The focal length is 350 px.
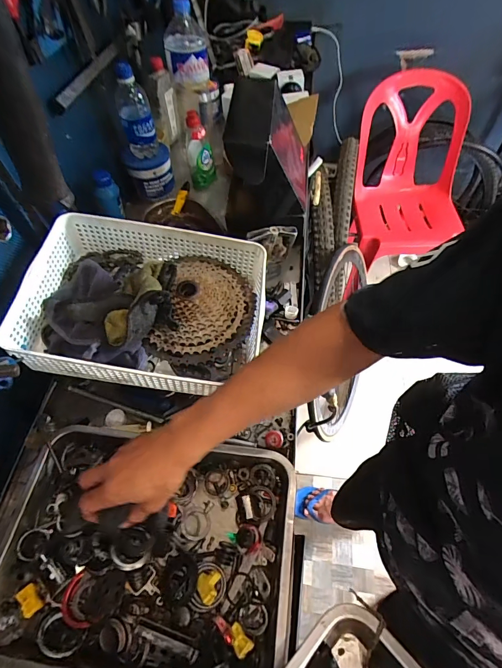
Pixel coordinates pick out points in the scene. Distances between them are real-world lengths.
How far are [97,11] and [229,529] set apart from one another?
0.93 m

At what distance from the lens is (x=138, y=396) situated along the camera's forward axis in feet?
1.80

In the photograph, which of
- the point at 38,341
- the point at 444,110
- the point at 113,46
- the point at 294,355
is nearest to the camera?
the point at 294,355

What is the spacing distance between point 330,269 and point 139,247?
1.830 feet

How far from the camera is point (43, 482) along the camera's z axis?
0.49 metres

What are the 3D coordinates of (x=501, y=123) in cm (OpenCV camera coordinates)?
(101.7, -85.6, 143.7)

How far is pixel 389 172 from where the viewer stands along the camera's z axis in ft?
4.73

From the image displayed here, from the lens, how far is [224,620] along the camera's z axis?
40.1 cm

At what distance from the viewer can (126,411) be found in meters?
0.56

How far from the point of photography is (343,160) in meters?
1.17

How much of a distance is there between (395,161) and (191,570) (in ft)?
5.10

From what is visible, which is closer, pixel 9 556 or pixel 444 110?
pixel 9 556

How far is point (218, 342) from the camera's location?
519mm

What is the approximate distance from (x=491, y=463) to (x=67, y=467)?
49.3 centimetres

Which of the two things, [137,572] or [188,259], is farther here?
[188,259]

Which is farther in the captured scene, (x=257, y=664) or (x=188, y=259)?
(x=188, y=259)

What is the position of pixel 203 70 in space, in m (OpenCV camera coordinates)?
(-0.104, -0.576, 0.774)

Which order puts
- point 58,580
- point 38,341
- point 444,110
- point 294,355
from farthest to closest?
point 444,110 → point 38,341 → point 58,580 → point 294,355

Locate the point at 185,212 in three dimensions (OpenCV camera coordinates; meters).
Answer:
(-0.145, -0.268, 0.783)

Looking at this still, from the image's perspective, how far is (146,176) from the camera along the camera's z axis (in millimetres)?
790

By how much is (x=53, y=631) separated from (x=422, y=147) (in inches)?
69.25

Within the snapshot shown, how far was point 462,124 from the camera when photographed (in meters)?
1.40

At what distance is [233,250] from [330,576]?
1.10 metres
